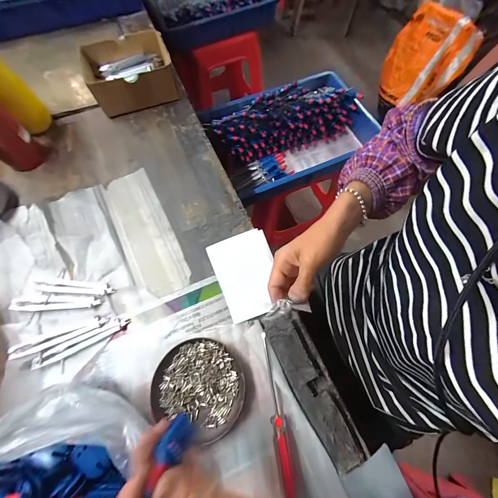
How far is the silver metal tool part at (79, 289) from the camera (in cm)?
35.8
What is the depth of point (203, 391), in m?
0.299
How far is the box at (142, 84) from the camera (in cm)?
46.9
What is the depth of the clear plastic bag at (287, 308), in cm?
25.8
